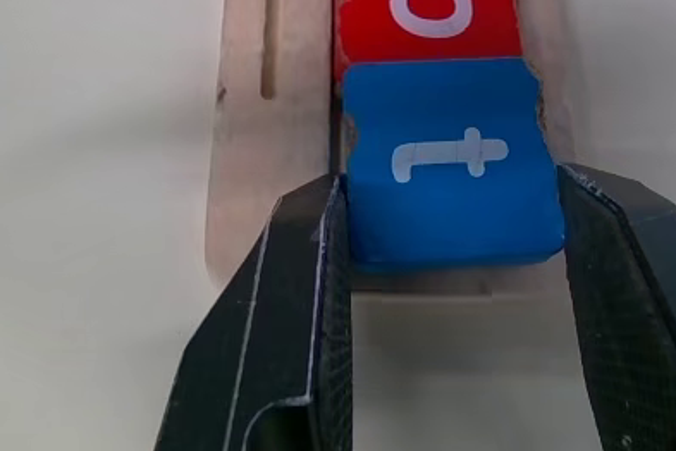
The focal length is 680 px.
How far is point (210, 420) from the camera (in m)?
0.058
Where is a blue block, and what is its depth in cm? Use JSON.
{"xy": [453, 172], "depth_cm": 9.7}
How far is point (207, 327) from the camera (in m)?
0.066
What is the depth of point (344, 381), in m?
0.075
